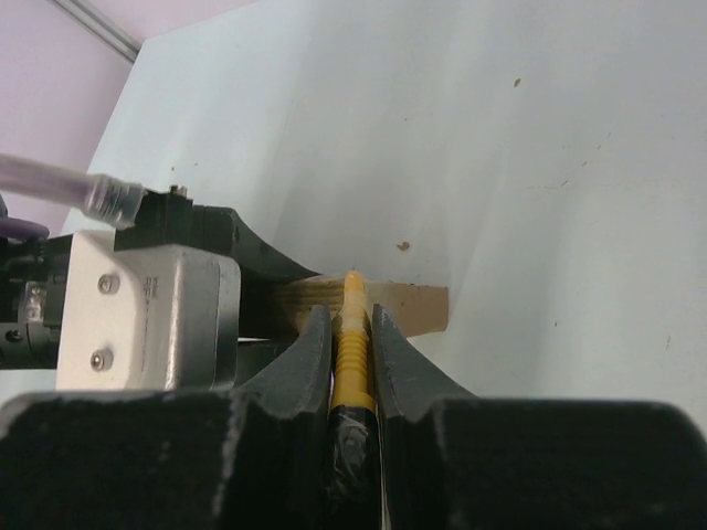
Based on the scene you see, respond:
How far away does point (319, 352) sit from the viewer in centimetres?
10.2

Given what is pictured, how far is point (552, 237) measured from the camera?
30.4cm

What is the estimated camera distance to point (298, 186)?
0.451 meters

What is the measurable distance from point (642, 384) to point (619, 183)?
0.134m

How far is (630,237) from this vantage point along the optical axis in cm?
27.9

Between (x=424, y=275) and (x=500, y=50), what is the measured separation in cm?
21.3

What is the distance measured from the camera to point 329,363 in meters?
0.100

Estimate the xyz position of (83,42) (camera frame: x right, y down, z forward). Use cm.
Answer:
(-47.4, -38.9, 73.6)

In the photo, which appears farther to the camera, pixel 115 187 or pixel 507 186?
pixel 507 186

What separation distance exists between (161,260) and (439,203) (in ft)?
0.913

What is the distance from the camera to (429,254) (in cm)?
34.9

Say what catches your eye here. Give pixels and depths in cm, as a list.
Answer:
- yellow utility knife (351,331): 12.4 cm

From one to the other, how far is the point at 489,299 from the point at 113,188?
0.856ft

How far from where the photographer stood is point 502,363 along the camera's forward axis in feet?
0.967

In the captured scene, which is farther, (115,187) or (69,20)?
(69,20)

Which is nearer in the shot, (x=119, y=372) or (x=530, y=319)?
(x=119, y=372)

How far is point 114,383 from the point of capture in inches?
4.33

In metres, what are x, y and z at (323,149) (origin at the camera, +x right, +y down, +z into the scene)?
(-0.037, -0.123, 0.450)
